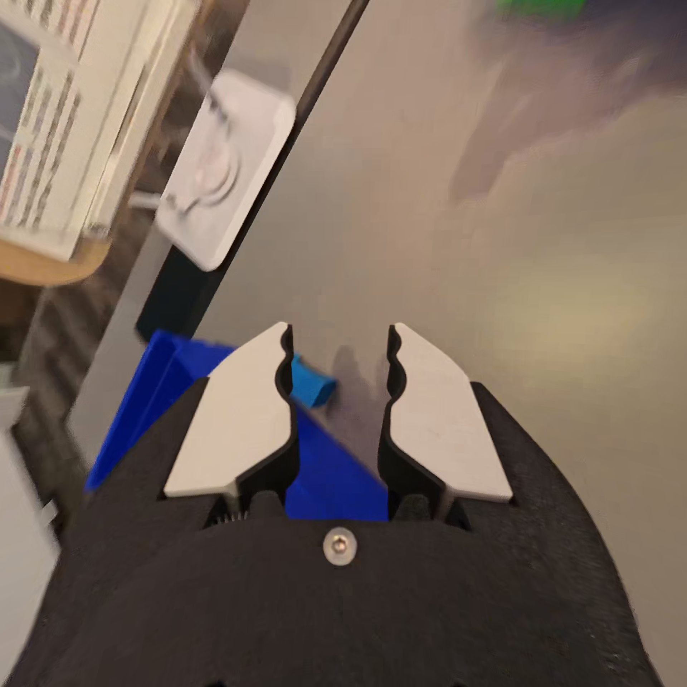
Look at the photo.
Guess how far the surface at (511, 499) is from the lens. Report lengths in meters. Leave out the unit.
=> 0.061
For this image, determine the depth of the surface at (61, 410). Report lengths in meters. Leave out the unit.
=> 2.116
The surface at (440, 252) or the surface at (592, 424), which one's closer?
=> surface at (592, 424)
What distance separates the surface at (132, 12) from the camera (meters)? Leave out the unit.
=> 0.200
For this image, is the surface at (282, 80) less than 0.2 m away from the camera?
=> No
